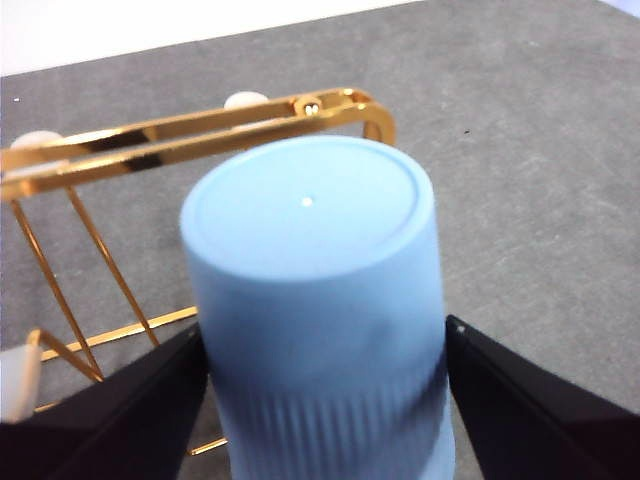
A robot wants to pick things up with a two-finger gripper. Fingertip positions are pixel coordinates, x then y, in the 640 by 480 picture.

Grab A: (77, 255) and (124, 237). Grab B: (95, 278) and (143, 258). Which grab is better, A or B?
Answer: A

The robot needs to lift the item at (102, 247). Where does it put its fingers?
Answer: [[85, 249], [121, 243]]

